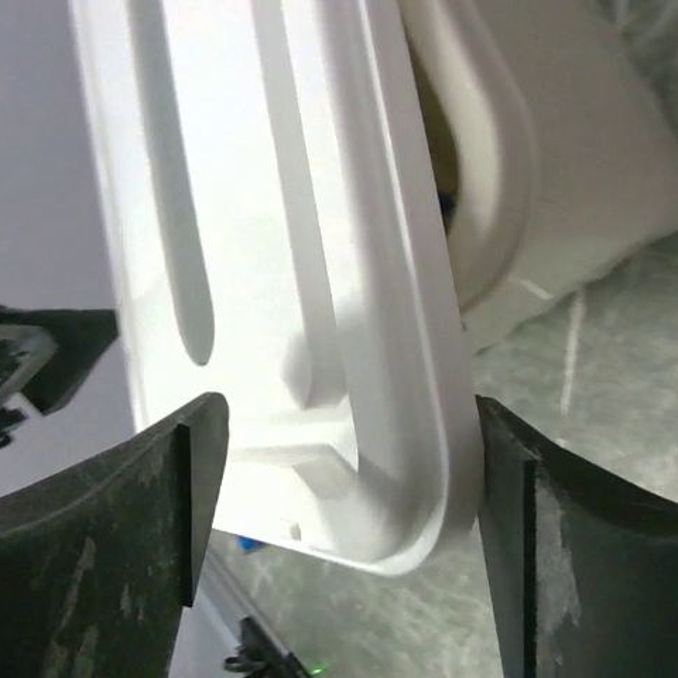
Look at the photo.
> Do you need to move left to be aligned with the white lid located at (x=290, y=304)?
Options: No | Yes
Yes
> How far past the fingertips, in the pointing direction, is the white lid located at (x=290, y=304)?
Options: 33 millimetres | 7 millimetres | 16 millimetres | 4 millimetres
33 millimetres
